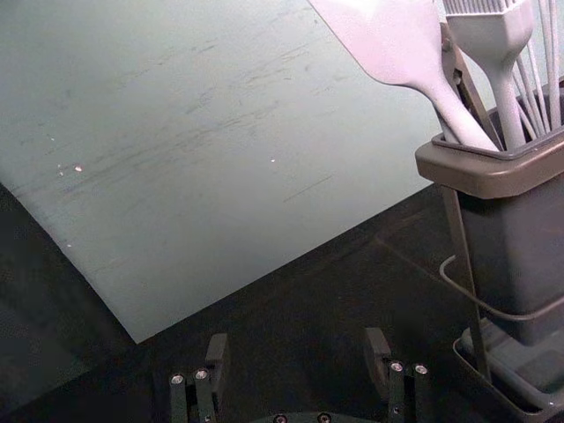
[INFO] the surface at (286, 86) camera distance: 0.675 metres
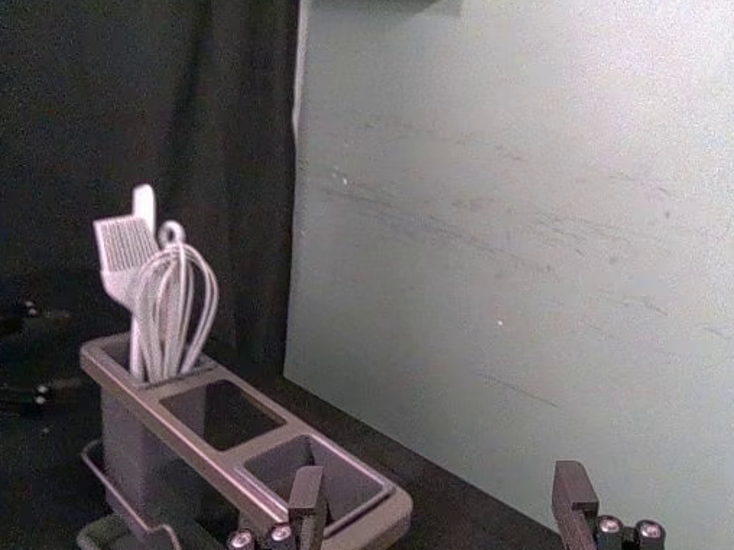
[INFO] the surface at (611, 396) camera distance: 0.743 metres
